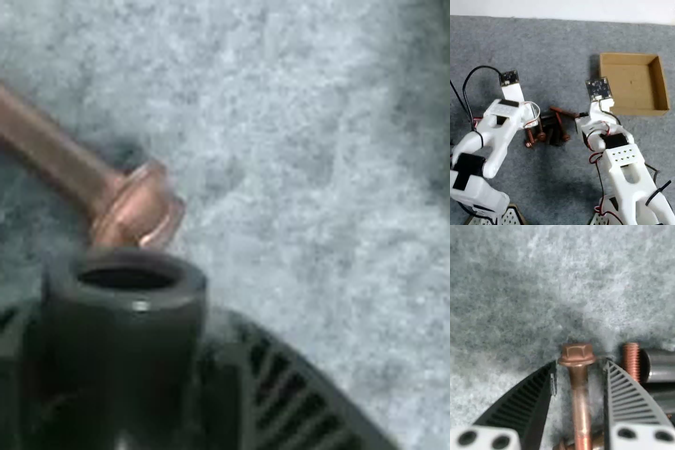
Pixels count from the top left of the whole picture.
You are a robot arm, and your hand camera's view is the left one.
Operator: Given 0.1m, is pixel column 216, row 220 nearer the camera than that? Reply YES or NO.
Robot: NO
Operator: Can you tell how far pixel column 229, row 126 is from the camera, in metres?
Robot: Depth: 0.186m.
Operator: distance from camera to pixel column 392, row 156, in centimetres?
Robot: I'd estimate 18.6cm.
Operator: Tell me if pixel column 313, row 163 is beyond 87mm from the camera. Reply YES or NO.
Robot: YES
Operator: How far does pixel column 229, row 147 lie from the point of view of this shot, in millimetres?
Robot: Close to 185mm.
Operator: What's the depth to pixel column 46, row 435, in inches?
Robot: Looks like 4.9in.
